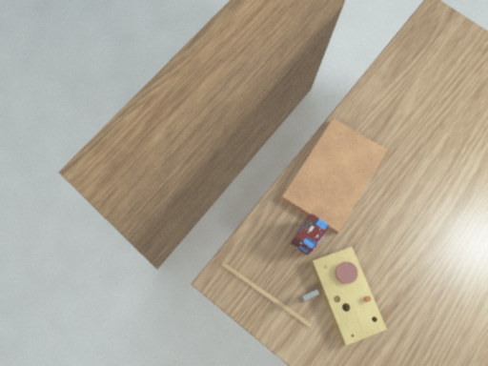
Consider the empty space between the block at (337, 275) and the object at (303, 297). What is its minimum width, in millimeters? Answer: Roughly 19 mm
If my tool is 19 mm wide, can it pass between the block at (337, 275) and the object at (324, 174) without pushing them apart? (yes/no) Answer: Yes
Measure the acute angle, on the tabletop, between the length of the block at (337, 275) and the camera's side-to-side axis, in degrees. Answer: Roughly 70°
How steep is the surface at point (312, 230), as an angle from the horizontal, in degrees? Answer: Roughly 0°
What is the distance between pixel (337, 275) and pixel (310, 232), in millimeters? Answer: Roughly 115 mm
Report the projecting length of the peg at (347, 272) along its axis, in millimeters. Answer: Roughly 13 mm
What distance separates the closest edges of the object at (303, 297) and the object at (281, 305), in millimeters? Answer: Roughly 23 mm
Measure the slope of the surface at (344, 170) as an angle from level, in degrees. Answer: Roughly 0°
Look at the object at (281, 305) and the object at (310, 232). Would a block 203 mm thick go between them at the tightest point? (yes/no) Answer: No
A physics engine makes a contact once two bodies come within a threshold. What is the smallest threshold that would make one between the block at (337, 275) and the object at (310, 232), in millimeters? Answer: Roughly 17 mm
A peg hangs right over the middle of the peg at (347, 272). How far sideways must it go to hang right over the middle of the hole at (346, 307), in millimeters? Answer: Roughly 73 mm
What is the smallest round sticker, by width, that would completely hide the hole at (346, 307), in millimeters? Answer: Roughly 18 mm
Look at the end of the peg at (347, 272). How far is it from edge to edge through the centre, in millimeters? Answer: Roughly 48 mm
